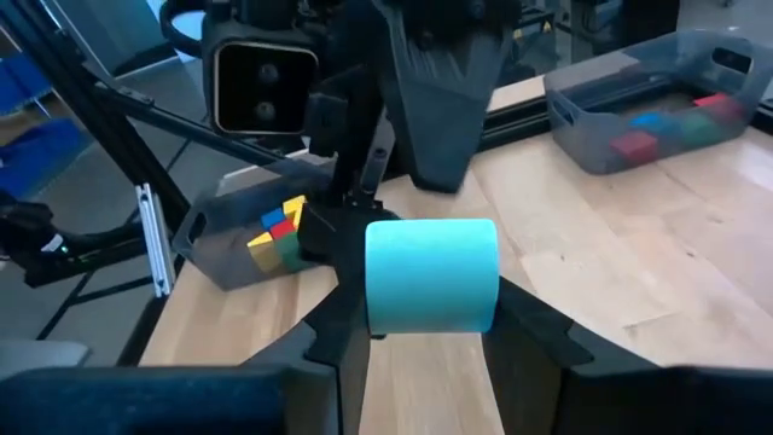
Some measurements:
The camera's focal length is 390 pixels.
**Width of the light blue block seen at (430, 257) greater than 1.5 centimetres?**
Yes

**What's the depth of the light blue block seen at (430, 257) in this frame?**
About 0.086 metres

